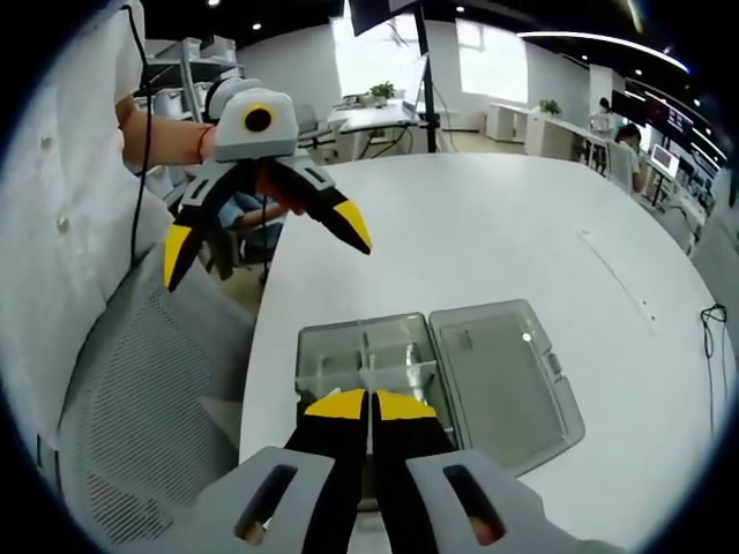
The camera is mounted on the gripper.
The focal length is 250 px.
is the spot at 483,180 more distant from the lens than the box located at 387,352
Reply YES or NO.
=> YES
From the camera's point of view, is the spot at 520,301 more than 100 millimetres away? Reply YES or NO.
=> YES
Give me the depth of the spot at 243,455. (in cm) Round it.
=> 17 centimetres
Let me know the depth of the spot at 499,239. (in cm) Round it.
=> 35 centimetres
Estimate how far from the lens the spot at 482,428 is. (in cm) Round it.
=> 15 centimetres
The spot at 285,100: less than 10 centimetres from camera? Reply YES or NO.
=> NO
